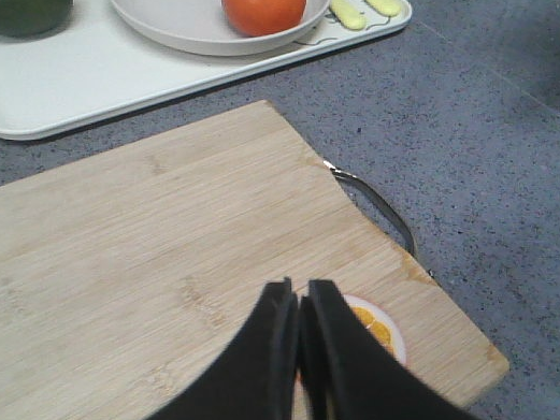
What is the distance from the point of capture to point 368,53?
460 millimetres

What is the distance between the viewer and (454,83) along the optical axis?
17.20 inches

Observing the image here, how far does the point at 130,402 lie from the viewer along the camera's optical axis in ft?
0.795

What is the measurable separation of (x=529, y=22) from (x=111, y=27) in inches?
15.59

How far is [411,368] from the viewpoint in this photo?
25.5 cm

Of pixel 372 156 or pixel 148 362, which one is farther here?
pixel 372 156

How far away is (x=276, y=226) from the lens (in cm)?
30.9

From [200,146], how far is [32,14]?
183 mm

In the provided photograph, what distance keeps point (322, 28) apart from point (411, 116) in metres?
0.132

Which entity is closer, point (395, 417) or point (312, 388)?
point (395, 417)

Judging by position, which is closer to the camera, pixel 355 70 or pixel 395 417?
pixel 395 417

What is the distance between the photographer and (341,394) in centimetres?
7.4

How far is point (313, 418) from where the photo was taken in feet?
0.342

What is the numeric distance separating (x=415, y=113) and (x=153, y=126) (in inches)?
7.87

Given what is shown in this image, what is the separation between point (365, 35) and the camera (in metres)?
0.459

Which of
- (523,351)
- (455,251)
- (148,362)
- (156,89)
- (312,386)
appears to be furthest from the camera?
(156,89)

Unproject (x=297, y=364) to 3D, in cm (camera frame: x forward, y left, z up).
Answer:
(11.2, -0.4, -3.3)

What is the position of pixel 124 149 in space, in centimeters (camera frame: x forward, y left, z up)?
(34.3, 10.0, 3.9)

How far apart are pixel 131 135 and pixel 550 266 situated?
28.8 centimetres

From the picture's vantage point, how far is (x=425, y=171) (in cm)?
36.6

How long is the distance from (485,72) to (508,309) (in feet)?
0.781

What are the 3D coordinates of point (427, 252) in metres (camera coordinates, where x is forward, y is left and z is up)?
(0.321, -0.090, -0.026)

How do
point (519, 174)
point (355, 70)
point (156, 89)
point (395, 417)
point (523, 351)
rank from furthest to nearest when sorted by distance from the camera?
point (355, 70), point (156, 89), point (519, 174), point (523, 351), point (395, 417)
